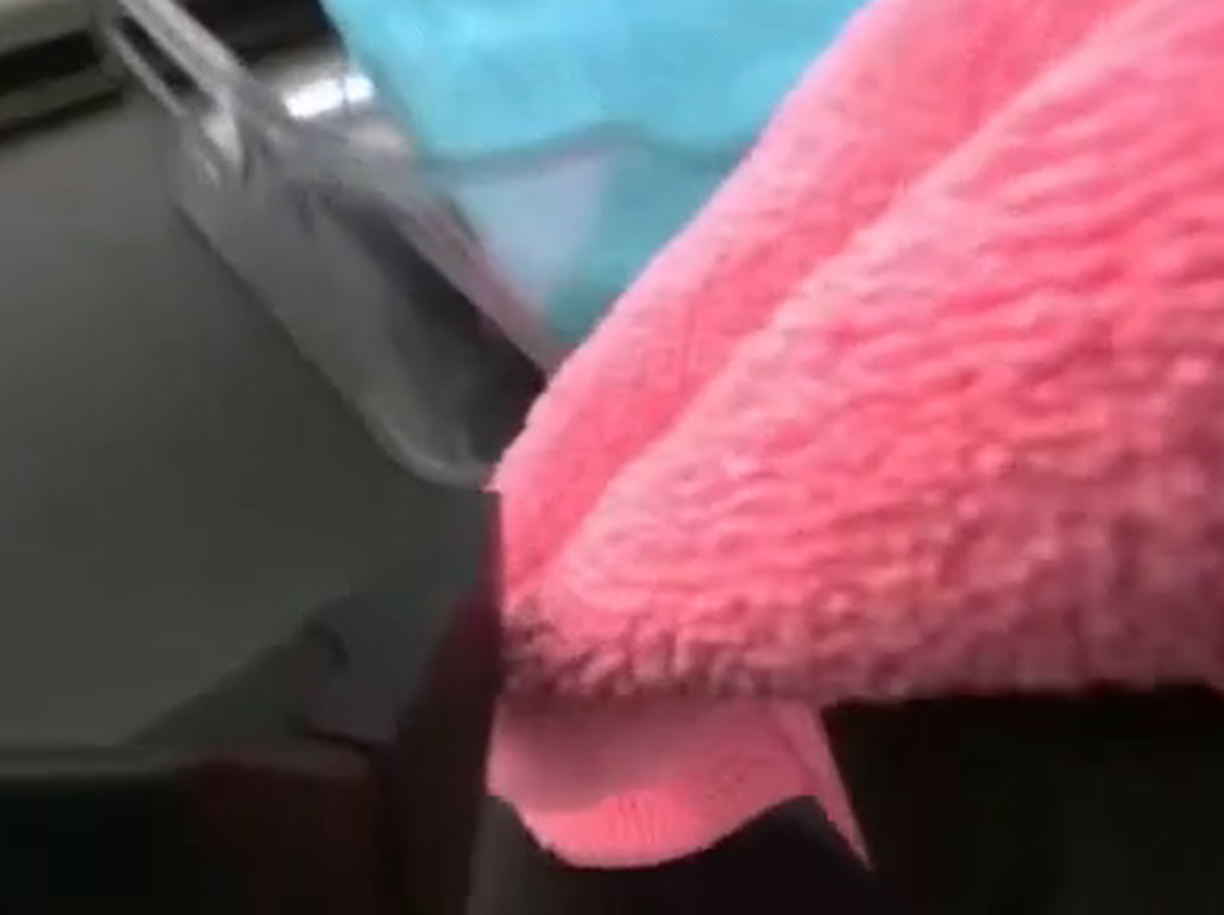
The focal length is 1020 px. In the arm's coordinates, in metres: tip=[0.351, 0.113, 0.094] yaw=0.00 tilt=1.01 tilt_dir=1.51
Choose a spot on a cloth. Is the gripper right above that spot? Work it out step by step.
Cloth: at (807, 671)
Going straight down, the gripper lands at: (653, 543)
Error right in the picture ≈ 0.007 m
Error up in the picture ≈ -0.023 m
Picture right, in the arm's axes = (cos(yaw), sin(yaw)) = (cos(0.00), sin(0.00)) = (1.000, 0.000)
Picture up, in the arm's axes = (-sin(yaw), cos(yaw)) = (0.000, 1.000)
Move = error right * picture right + error up * picture up = 0.007 * (1.000, 0.000) + (-0.023) * (0.000, 1.000) = (0.007, -0.023) m
New position = tip + move = (0.351, 0.113) + (0.007, -0.023) = (0.358, 0.090) m
Distance to move = sqrt(0.007^2 + (-0.023)^2) = 0.024 m
Lined up (within 0.02 m)? 0.024 >= 0.02, so no
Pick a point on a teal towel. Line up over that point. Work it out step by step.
Teal towel: at (583, 7)
Going straight down, the gripper lands at: (653, 543)
Error right in the picture ≈ 0.001 m
Error up in the picture ≈ 0.183 m
Picture right, in the arm's axes = (cos(yaw), sin(yaw)) = (cos(0.00), sin(0.00)) = (1.000, 0.000)
Picture up, in the arm's axes = (-sin(yaw), cos(yaw)) = (0.000, 1.000)
Move = error right * picture right + error up * picture up = 0.001 * (1.000, 0.000) + 0.183 * (0.000, 1.000) = (0.001, 0.183) m
New position = tip + move = (0.351, 0.113) + (0.001, 0.183) = (0.352, 0.296) m
Distance to move = sqrt(0.001^2 + 0.183^2) = 0.183 m
Lined up to begin with (within 0.02 m)? 0.183 >= 0.02, so no
